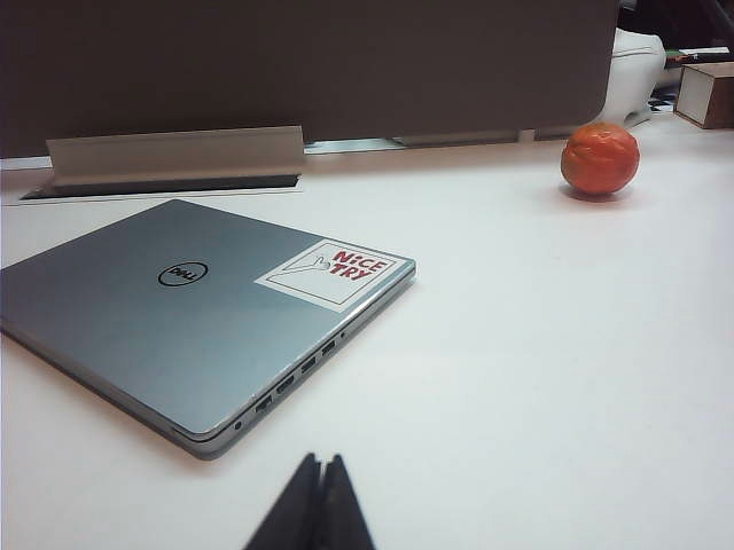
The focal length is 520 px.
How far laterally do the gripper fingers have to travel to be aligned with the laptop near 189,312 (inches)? 5 left
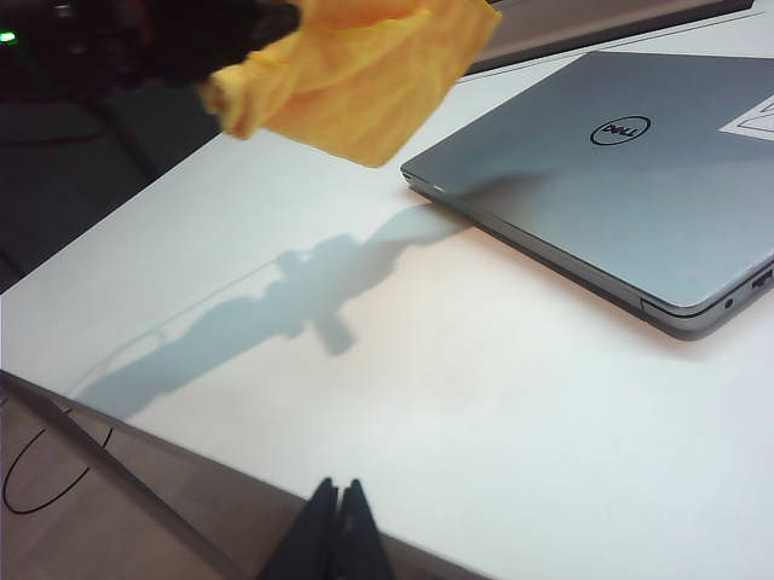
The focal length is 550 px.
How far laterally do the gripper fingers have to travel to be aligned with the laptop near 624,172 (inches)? 6 right
